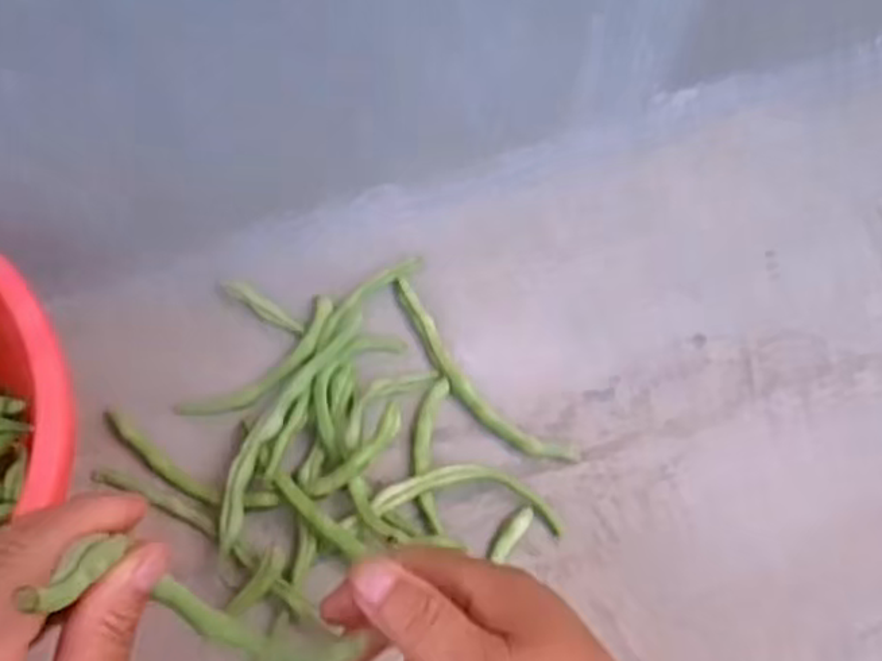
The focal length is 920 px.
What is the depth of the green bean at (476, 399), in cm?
61.3
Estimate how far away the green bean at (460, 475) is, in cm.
55.2
